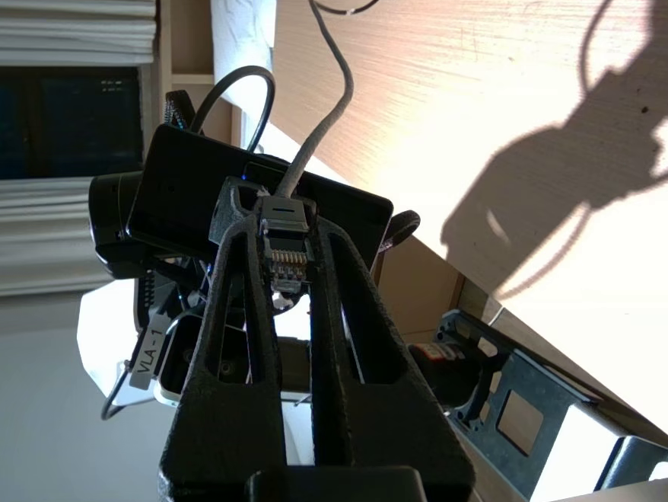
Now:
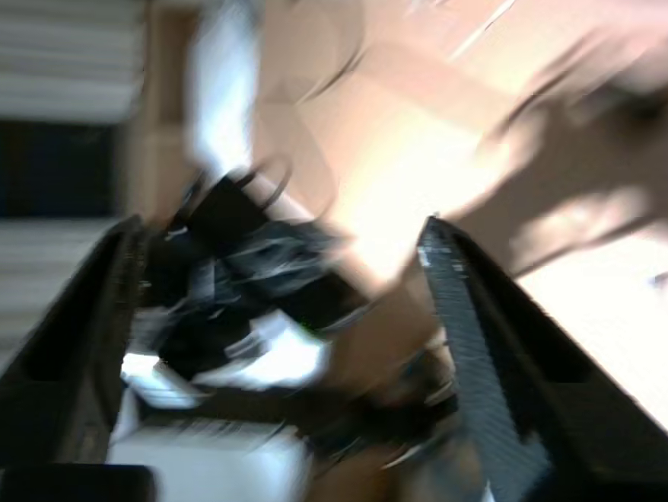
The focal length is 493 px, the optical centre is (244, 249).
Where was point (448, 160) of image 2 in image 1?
[512, 86]
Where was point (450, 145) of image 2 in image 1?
[515, 69]
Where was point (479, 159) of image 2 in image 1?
[556, 80]
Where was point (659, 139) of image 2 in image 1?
out of view
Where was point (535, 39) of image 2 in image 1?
out of view
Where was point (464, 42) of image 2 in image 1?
out of view
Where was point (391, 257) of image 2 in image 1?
[440, 201]
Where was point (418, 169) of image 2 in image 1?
[474, 99]
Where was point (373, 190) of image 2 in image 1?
[419, 127]
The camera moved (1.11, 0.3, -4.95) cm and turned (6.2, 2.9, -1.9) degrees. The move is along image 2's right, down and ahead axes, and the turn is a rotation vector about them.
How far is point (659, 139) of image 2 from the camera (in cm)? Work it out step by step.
In image 1: out of view, so can't triangulate
Depth ~ 35.0 cm
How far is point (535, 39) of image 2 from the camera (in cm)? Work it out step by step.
In image 1: out of view, so can't triangulate
Depth ~ 44.1 cm
